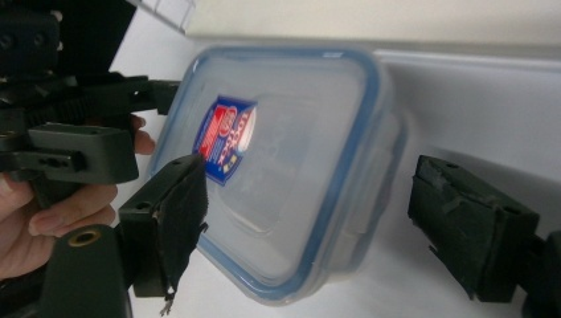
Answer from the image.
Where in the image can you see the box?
(285, 164)
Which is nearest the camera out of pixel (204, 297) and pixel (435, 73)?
pixel (435, 73)
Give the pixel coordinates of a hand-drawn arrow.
hand-drawn arrow not visible
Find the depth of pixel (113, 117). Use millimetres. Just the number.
193
